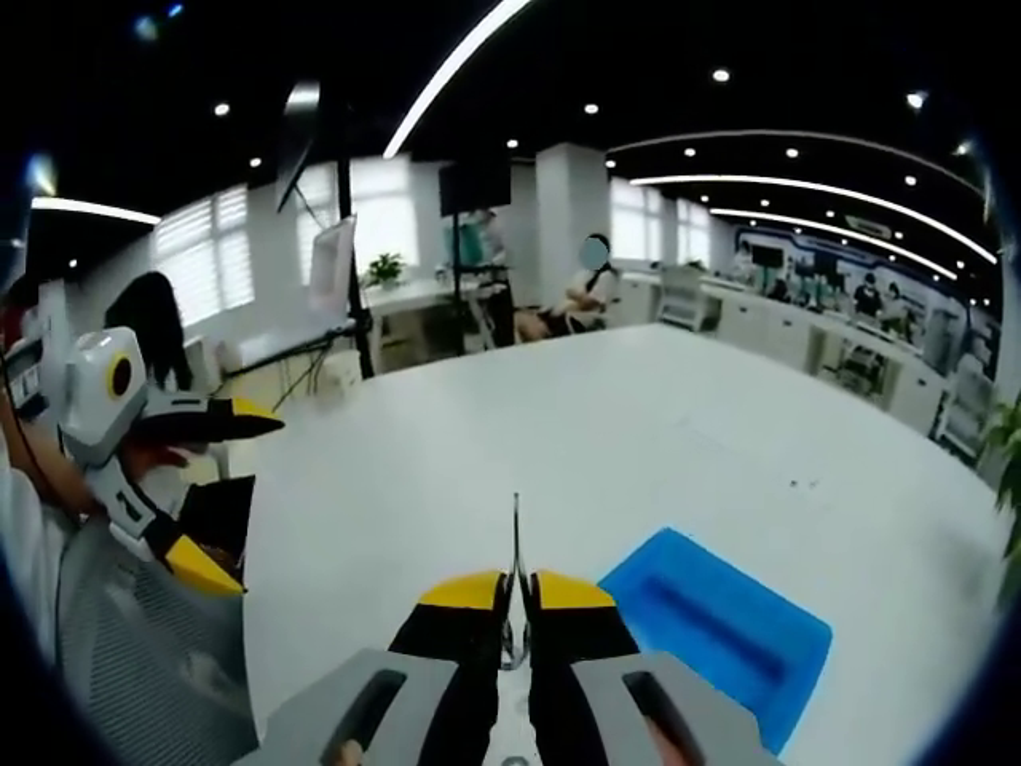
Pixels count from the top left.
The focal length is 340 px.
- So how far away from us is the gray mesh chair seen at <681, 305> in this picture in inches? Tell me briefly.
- 100.1 inches or so.
